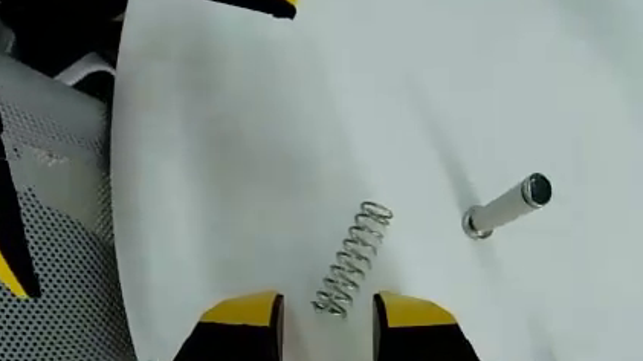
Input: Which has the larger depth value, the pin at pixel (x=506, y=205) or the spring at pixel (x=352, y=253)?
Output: the spring
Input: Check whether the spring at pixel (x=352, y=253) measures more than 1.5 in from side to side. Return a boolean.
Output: false
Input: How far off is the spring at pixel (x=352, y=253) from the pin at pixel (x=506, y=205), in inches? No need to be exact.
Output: 3 in
